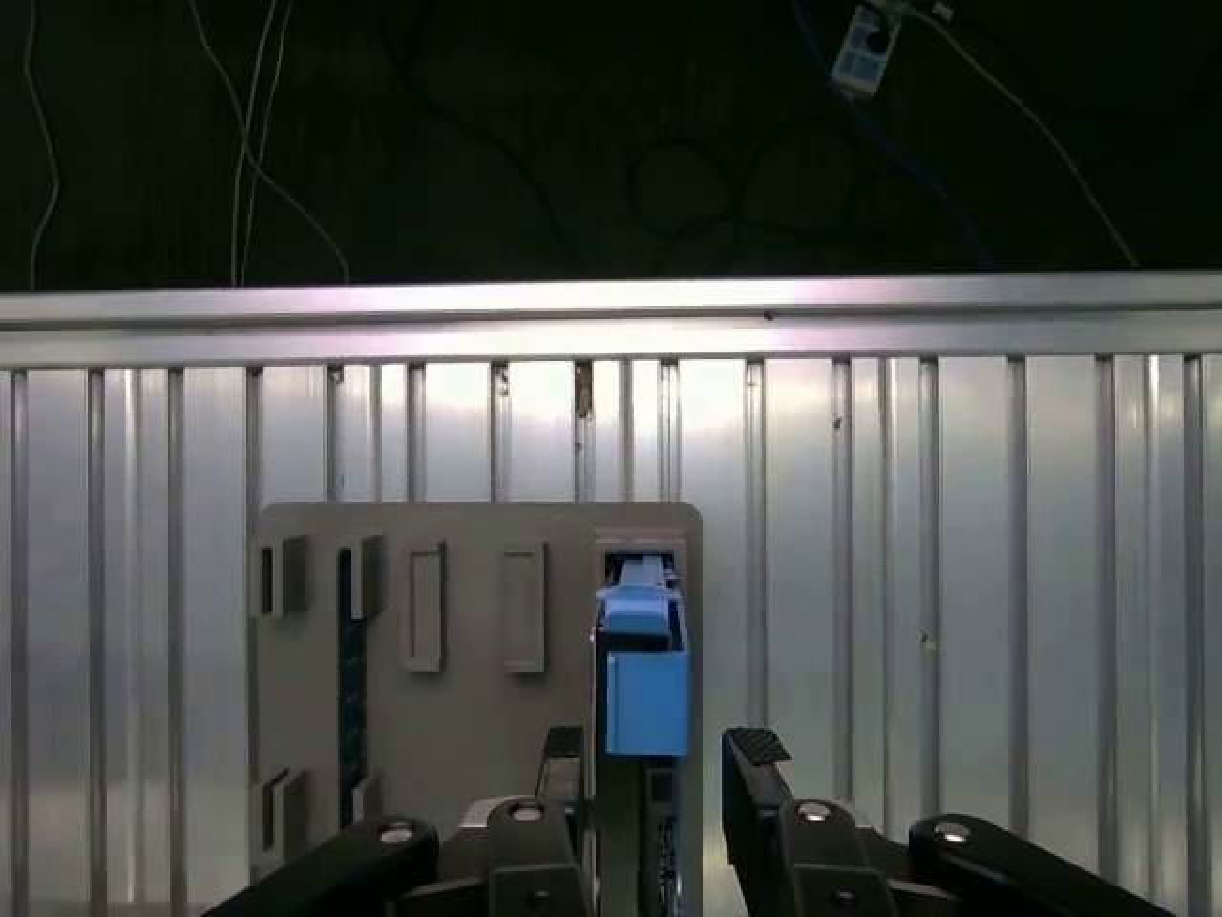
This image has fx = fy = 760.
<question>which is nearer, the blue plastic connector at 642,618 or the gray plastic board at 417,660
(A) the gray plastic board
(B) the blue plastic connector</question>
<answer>(B)</answer>
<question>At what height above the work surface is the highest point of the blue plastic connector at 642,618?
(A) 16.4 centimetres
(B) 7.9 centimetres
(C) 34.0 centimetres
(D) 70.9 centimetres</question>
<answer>(A)</answer>
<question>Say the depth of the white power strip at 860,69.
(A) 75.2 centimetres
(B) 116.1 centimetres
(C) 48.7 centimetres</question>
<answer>(B)</answer>
